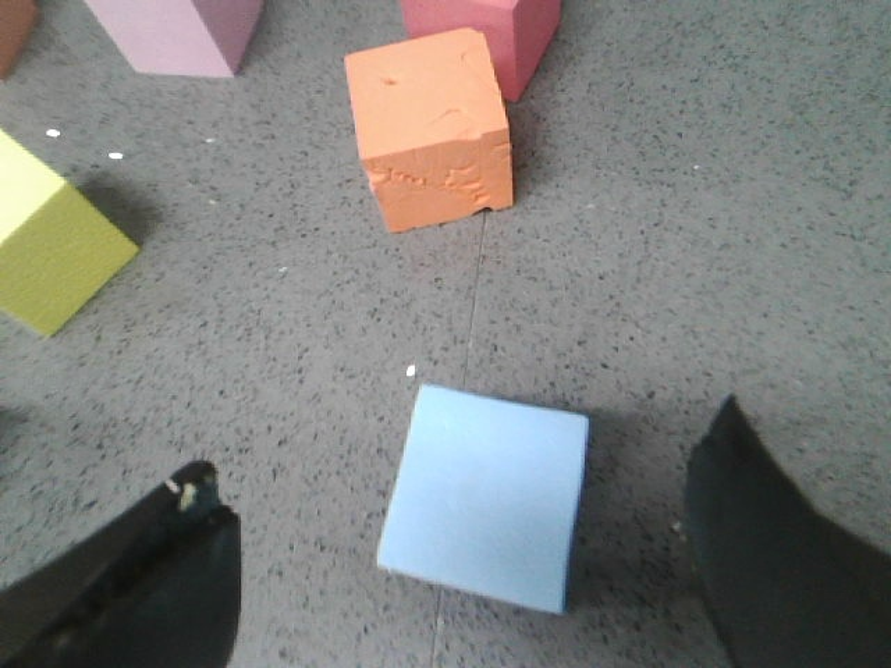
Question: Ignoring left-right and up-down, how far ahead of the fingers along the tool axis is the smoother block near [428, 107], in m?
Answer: 0.202 m in the pointing direction.

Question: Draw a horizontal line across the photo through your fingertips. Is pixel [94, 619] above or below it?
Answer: Pixel [94, 619] appears below the fingertips in the photo.

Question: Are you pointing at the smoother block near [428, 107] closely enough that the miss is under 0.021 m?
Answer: No.

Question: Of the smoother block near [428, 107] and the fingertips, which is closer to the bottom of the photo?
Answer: The fingertips are nearer the bottom of the photo than the smoother block near [428, 107].

